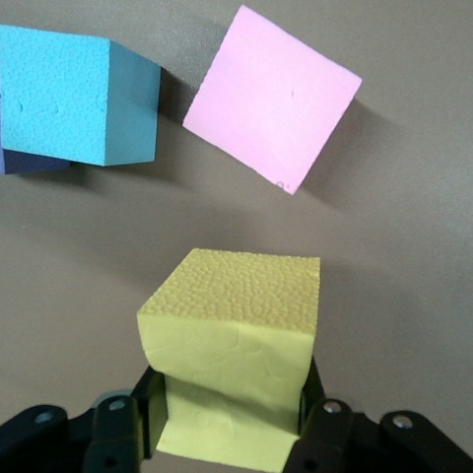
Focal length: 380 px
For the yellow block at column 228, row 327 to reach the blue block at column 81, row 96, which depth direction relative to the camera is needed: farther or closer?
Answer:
farther
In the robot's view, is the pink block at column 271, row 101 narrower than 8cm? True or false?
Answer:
true
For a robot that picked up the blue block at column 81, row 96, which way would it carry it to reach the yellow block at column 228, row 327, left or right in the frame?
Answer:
right
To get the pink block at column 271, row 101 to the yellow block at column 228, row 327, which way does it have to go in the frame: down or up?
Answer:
down
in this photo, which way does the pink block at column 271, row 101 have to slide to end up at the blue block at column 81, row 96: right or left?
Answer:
left
